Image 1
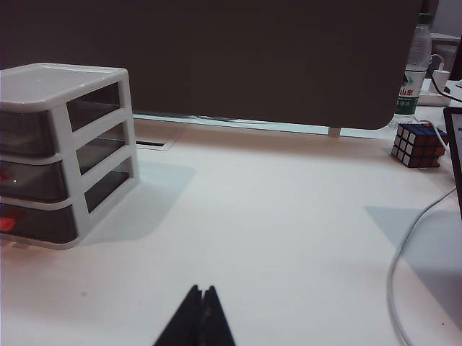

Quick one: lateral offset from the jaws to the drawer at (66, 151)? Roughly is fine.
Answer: Best guess: 16 cm to the left.
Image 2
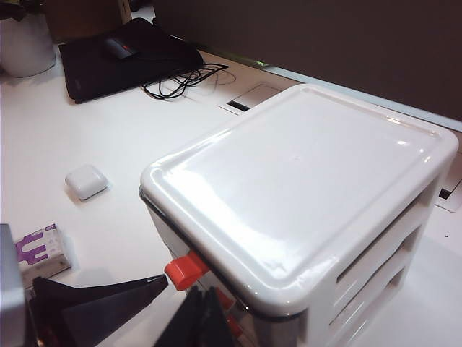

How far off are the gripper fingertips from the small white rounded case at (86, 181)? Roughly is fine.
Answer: The gap is 39 cm.
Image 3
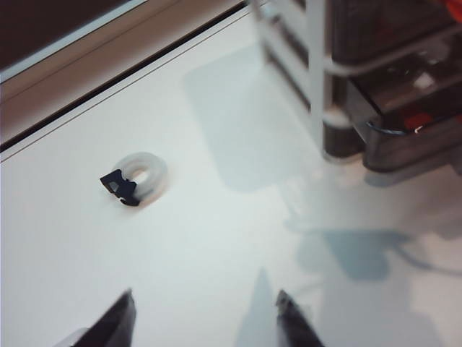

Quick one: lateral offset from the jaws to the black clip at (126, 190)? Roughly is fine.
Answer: Around 9 cm to the left.
